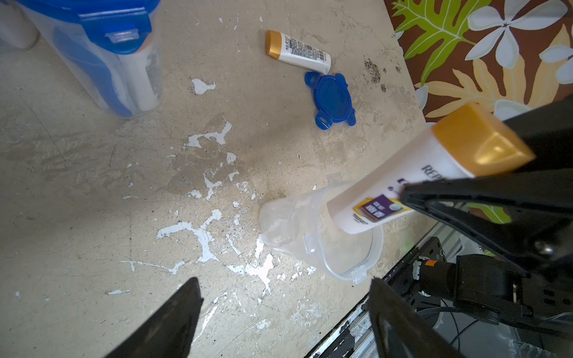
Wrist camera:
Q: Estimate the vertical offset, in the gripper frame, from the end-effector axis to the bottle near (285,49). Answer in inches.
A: up by 4.5 inches
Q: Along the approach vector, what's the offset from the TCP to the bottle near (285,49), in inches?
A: 12.2 inches
